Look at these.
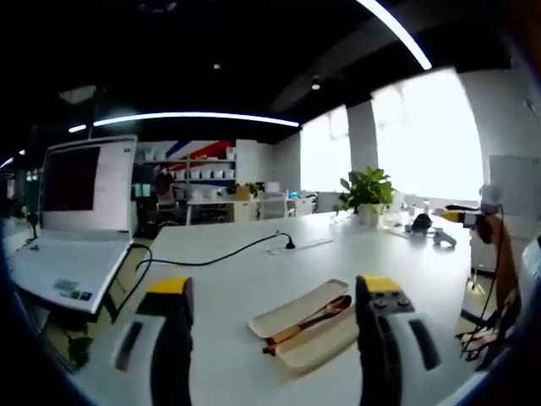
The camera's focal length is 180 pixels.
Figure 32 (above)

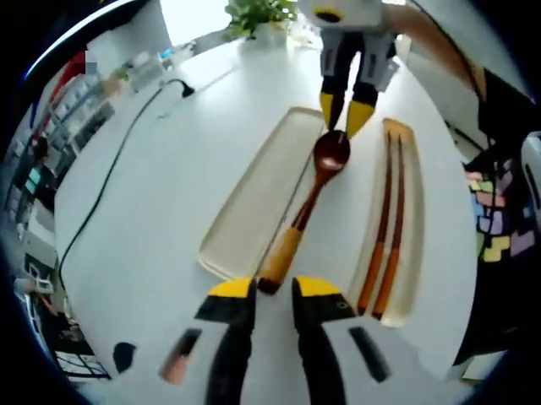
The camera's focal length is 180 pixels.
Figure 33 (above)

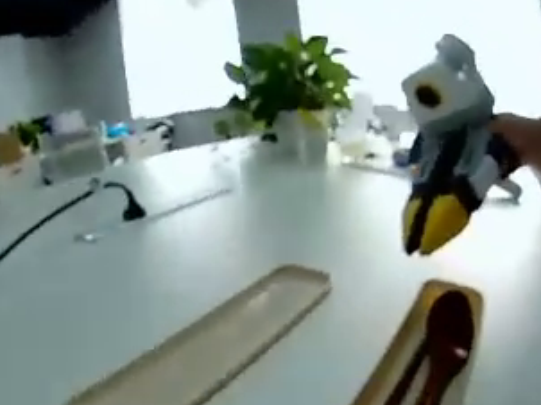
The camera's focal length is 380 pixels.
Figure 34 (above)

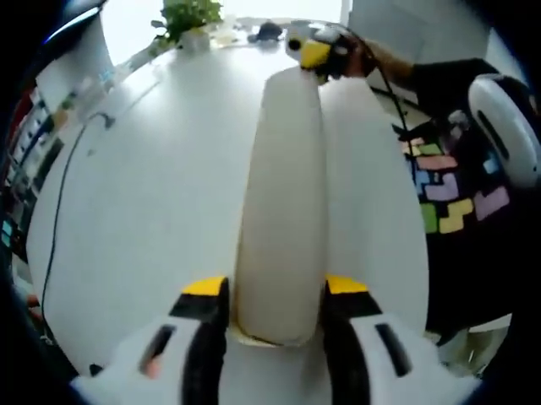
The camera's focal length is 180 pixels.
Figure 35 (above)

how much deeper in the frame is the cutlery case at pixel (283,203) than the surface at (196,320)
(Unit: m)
Approximately 0.04m.
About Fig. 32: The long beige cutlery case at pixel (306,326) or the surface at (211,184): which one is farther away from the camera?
The surface at (211,184).
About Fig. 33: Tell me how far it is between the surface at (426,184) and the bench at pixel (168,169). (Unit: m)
Approximately 0.33m.
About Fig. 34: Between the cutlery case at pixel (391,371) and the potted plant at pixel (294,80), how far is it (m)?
Approximately 0.91m.
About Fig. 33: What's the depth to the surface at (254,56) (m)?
Approximately 0.48m.
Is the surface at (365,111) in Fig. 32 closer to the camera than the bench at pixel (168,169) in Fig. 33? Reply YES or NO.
NO.
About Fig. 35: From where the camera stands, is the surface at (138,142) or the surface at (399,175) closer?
The surface at (399,175).
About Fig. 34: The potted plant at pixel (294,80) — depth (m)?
Approximately 1.00m.
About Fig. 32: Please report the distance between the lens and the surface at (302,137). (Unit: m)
Approximately 4.18m.
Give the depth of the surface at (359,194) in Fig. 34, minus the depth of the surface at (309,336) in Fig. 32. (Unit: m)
0.41m.
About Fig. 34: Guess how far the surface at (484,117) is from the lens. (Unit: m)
Approximately 0.28m.
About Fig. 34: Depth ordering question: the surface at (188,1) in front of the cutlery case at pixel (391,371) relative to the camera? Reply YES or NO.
NO.
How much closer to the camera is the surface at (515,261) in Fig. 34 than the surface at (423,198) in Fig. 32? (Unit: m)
1.35m.
